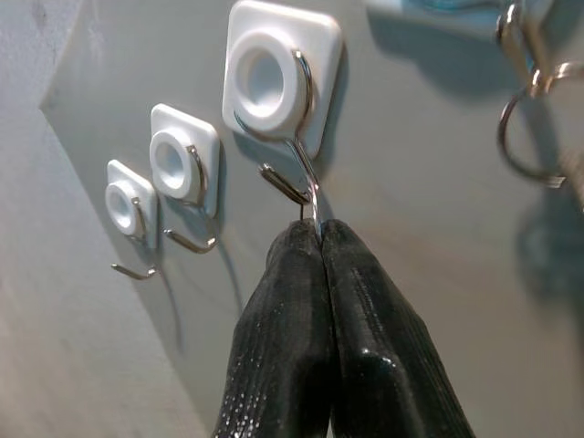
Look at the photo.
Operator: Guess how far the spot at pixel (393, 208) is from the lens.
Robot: Estimated at 10.2 centimetres.
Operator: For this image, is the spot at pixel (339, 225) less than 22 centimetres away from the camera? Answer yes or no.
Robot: Yes.
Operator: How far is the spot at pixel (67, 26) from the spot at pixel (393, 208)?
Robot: Around 19.8 centimetres, point to point.
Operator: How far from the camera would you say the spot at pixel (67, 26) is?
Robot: Around 19.3 centimetres.
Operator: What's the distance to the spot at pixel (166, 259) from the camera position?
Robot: The camera is 19.3 centimetres from the spot at pixel (166, 259).
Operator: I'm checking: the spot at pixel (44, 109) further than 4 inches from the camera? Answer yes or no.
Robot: Yes.
